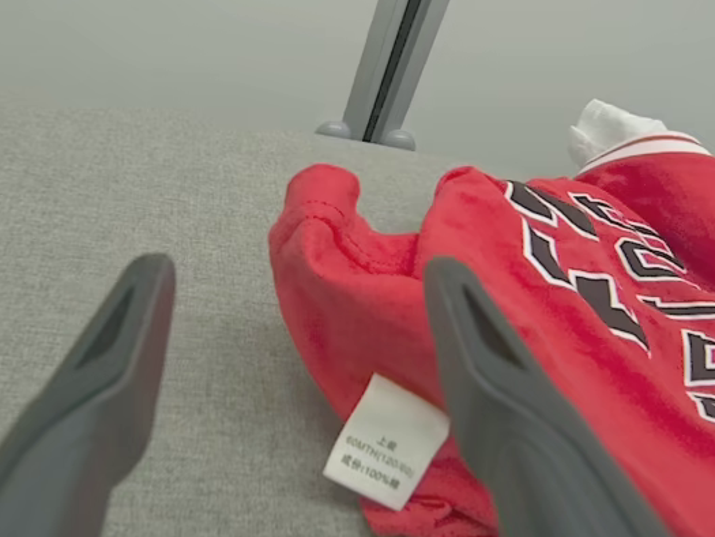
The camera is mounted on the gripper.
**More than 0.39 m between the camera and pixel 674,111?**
Yes.

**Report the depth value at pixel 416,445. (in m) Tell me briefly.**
Somewhere near 0.190 m.

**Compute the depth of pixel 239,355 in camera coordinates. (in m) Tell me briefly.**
Close to 0.233 m.

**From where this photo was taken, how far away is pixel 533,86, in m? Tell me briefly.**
I'd say 0.729 m.

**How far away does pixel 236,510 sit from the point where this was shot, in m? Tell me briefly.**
Approximately 0.189 m.

